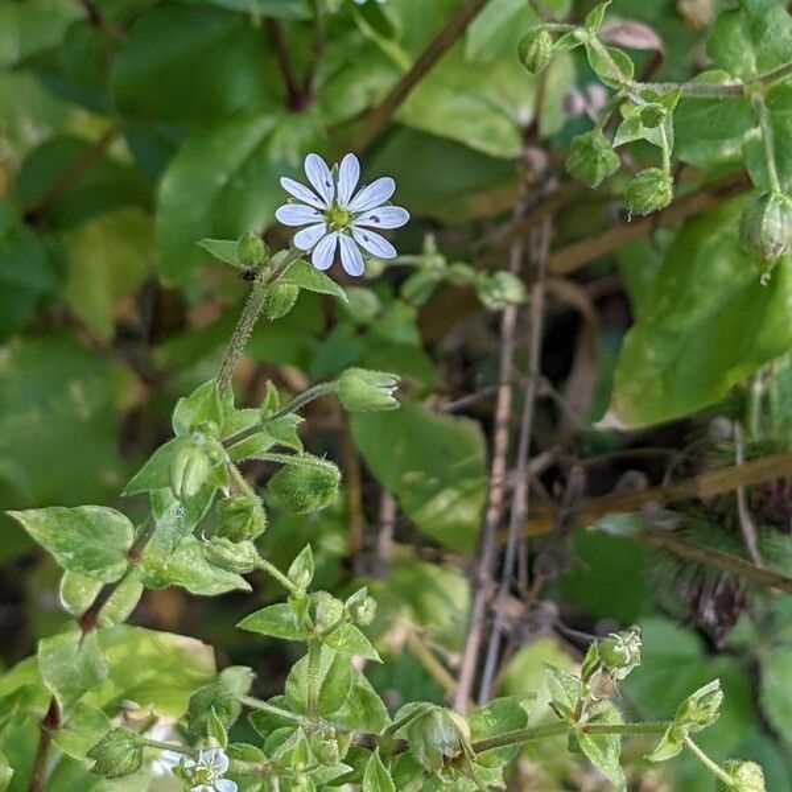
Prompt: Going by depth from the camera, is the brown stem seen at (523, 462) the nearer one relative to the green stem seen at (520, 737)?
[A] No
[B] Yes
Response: [A]

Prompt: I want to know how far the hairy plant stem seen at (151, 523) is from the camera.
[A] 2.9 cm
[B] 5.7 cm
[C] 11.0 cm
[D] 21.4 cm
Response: [D]

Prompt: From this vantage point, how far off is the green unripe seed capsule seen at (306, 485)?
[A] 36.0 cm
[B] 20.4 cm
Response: [B]

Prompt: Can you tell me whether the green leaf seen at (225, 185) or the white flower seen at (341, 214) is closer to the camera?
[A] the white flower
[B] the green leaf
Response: [A]

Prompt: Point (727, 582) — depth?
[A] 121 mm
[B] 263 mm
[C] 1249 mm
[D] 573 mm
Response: [B]

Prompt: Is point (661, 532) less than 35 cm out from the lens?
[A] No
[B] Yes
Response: [B]

